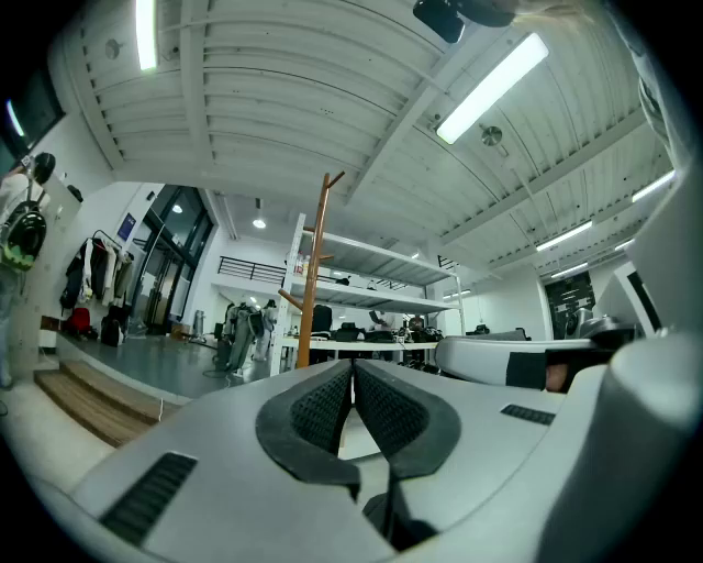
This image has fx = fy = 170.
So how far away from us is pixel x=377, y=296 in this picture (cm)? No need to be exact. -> 137 cm
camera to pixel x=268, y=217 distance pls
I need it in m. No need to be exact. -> 5.51 m
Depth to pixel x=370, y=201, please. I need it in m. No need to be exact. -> 2.26 m
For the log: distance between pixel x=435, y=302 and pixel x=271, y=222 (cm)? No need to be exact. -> 621 cm
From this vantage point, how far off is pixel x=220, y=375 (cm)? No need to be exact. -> 189 cm
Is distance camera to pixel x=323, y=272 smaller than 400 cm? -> no
